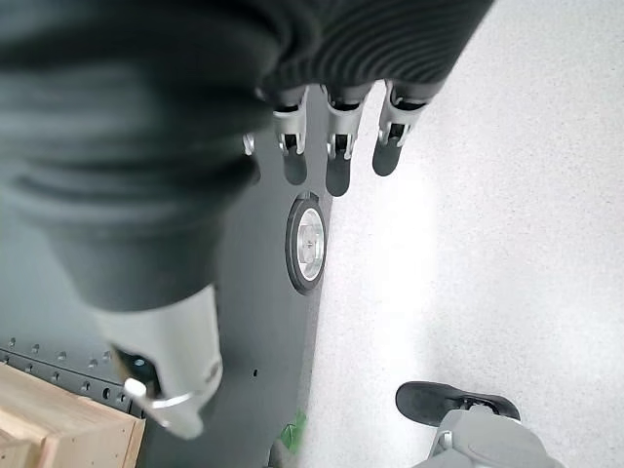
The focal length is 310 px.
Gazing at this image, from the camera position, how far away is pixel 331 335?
0.66m

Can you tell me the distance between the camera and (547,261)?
550 millimetres

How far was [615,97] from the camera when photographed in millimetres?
564

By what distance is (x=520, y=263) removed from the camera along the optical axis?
0.56 metres

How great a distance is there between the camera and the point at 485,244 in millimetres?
592

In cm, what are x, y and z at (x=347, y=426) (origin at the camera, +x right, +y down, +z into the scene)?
(9.9, 34.9, 61.0)

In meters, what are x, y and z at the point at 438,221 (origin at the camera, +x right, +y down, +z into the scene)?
(0.288, -0.056, 0.631)

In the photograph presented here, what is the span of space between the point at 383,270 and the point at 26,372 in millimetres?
583

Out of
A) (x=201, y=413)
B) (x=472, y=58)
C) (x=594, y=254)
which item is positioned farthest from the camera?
(x=472, y=58)

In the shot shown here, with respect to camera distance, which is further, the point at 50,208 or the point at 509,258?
the point at 509,258

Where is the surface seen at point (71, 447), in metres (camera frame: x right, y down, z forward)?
(-0.172, 0.151, 0.234)

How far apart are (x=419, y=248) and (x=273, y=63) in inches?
24.66

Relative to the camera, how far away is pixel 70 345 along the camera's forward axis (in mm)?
341

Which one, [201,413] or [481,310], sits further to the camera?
[481,310]

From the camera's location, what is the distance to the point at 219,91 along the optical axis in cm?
5.5

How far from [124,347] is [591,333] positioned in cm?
68.9

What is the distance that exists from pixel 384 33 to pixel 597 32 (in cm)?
87.9

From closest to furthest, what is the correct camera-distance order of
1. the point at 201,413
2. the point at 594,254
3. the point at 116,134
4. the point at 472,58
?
1. the point at 116,134
2. the point at 201,413
3. the point at 594,254
4. the point at 472,58

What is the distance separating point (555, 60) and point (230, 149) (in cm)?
85.1

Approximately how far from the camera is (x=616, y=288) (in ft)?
1.66

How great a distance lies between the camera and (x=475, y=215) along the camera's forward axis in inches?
23.95

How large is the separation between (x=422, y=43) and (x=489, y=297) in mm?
611

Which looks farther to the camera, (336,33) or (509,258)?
(509,258)
